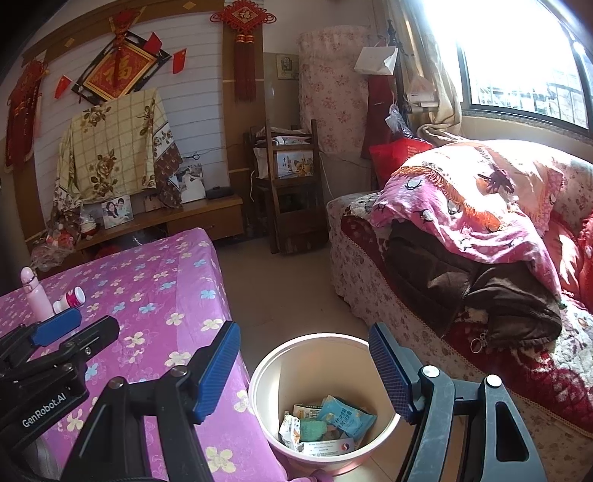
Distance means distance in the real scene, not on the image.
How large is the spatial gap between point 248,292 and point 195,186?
3.219ft

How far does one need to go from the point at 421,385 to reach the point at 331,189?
169.3cm

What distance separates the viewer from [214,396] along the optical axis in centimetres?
7.1

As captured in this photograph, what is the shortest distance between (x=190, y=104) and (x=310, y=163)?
3.469 ft

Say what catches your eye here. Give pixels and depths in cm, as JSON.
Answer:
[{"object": "blue packet", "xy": [346, 414], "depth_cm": 39.3}, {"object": "sofa", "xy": [374, 275], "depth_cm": 74.1}, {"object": "cream waste bin", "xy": [310, 370], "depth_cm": 45.7}]

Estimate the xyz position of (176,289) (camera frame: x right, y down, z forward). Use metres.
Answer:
(-0.279, 0.106, 0.483)

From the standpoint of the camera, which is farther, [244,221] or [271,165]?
[244,221]

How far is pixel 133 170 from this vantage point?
133.2cm

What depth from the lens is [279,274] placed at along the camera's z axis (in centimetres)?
137.9

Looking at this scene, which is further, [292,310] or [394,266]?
[292,310]

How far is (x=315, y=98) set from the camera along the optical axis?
1.509 meters

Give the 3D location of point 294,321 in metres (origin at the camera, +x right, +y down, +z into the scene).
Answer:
(-0.011, 0.354, 0.988)

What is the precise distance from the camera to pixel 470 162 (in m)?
0.626

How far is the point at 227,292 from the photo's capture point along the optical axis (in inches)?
48.31

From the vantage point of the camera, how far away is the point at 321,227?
162.3 centimetres

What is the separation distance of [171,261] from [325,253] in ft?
3.689

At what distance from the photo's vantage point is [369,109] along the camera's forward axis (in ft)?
4.343

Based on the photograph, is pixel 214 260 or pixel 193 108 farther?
pixel 193 108
